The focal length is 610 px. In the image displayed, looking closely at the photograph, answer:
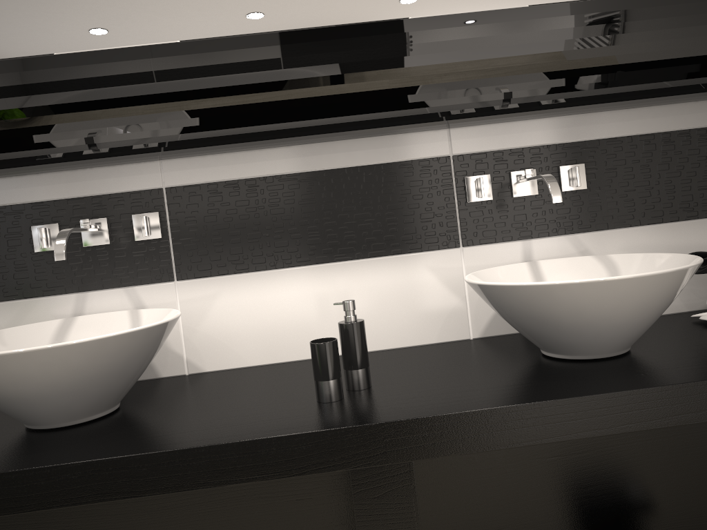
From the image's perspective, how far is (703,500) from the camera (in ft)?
5.60

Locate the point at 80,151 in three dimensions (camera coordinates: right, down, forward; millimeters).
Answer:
(-733, -251, 1643)

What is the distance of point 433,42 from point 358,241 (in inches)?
23.7

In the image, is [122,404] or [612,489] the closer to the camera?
[122,404]

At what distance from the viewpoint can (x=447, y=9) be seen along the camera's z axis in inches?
61.4

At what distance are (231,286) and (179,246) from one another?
0.63 feet

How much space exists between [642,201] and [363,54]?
974 millimetres

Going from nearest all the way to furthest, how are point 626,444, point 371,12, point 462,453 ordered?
point 462,453 → point 371,12 → point 626,444

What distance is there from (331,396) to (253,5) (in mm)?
977

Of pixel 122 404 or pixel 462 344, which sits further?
pixel 462 344

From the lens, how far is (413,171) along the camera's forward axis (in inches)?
72.1

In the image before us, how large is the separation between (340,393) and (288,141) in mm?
750

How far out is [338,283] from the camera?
1.83 m

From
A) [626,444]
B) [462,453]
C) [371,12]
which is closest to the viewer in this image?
[462,453]

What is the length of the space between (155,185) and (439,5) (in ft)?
3.10

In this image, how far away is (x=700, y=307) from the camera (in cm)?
188

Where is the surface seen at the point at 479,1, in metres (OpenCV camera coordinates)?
(0.32, -0.62, 1.56)

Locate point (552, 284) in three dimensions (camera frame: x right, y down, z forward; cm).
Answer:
(42, 8, 130)

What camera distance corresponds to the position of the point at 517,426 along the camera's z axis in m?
1.19

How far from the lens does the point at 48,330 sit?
1.70 meters

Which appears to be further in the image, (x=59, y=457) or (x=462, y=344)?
(x=462, y=344)

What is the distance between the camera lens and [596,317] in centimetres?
134

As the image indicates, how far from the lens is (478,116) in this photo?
1735mm
